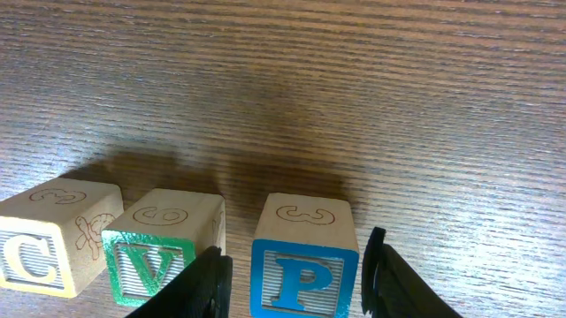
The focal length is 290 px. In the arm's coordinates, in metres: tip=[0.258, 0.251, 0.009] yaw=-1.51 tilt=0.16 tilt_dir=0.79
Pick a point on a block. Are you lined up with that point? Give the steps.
Block: at (56, 216)
Where the gripper would land: (279, 263)
Gap right in the image ≈ -0.071 m
Gap up in the image ≈ 0.016 m
Image right, in the arm's axes = (cos(yaw), sin(yaw)) = (cos(-1.51), sin(-1.51)) = (0.061, -0.998)
Image up, in the arm's axes = (-sin(yaw), cos(yaw)) = (0.998, 0.061)
Move = gap right × image right + gap up × image up = -0.071 × (0.061, -0.998) + 0.016 × (0.998, 0.061) = (0.012, 0.072) m
New position = tip + move = (0.258, 0.251) + (0.012, 0.072) = (0.270, 0.323) m
Distance to move = √(0.012² + 0.072²) = 0.073 m
Lined up (within 0.02 m)? 0.073 ≥ 0.02, so no
